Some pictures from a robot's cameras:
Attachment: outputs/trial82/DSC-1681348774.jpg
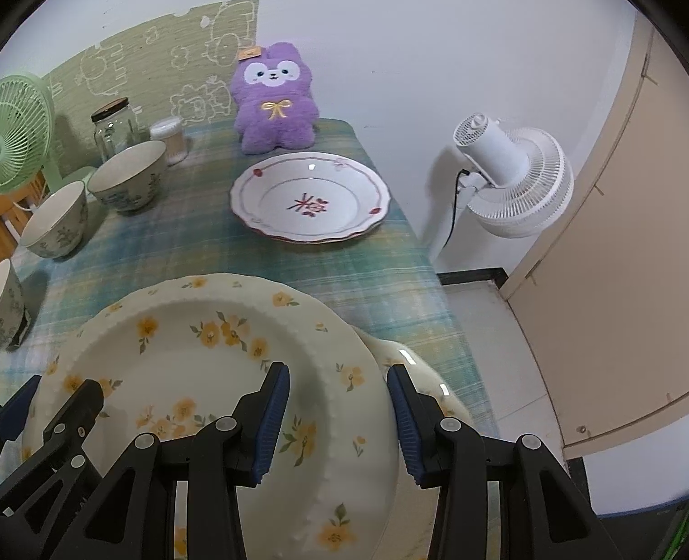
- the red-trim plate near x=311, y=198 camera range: 323 mm.
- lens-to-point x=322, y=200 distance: 323 mm.
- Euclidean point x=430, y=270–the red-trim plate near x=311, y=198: 161 mm.
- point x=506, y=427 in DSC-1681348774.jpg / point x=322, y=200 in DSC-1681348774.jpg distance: 1070 mm.
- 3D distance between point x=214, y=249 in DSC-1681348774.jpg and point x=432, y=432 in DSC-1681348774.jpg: 267 mm.
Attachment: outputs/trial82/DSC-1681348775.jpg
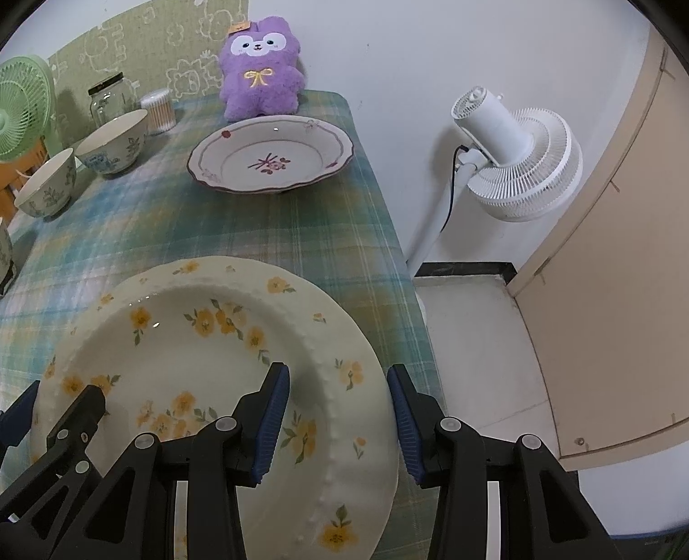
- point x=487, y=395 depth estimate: 879 mm.
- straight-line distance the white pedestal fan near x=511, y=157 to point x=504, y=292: 885 mm.
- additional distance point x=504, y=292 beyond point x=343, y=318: 1020 mm.
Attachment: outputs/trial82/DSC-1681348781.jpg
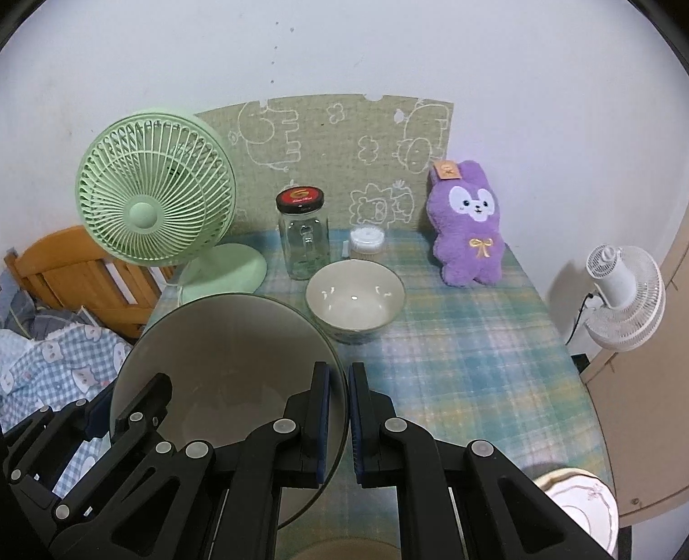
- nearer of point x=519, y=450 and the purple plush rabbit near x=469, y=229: Point x=519, y=450.
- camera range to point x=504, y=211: 523 mm.
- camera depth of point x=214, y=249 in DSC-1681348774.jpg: 269 mm.
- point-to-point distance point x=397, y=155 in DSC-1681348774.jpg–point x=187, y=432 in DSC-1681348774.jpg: 682 mm.
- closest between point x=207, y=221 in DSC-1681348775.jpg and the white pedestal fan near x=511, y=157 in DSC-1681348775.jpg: Point x=207, y=221 in DSC-1681348775.jpg.
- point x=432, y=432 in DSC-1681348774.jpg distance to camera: 73 mm.
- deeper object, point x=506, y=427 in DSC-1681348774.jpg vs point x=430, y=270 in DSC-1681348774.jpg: Point x=506, y=427 in DSC-1681348774.jpg.
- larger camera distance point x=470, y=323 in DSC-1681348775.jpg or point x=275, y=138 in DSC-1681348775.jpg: Point x=470, y=323 in DSC-1681348775.jpg.
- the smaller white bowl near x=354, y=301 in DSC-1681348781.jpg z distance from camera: 384 mm.
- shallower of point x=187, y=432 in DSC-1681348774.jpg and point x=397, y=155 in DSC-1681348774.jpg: Point x=187, y=432 in DSC-1681348774.jpg.
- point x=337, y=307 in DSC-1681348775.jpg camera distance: 134 mm.
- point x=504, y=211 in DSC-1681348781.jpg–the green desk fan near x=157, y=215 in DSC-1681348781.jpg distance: 619 mm.
